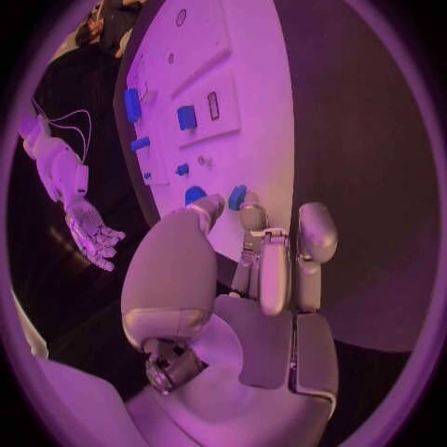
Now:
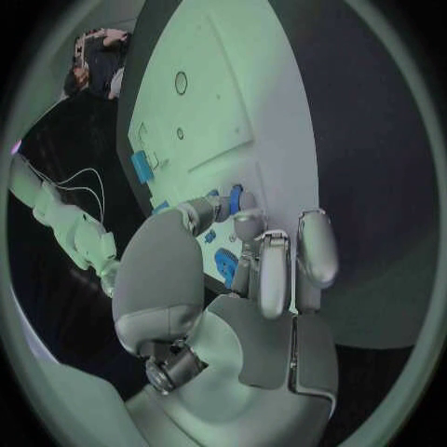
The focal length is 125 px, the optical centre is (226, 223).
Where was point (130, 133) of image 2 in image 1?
[129, 75]
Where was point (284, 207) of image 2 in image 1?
[257, 114]
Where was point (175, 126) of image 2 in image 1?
[169, 52]
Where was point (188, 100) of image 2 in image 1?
[184, 28]
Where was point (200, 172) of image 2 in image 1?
[182, 94]
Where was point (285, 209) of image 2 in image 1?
[258, 117]
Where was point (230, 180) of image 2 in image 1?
[206, 92]
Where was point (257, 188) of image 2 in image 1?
[230, 94]
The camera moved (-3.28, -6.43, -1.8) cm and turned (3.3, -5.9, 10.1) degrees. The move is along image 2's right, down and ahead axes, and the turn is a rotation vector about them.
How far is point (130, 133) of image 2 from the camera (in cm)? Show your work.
Match in image 1: (129, 75)
Lens distortion: too large to triangulate
Depth: about 23.6 cm
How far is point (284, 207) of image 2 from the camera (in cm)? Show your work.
Match in image 1: (257, 114)
Lens distortion: too large to triangulate
Depth: about 11.4 cm
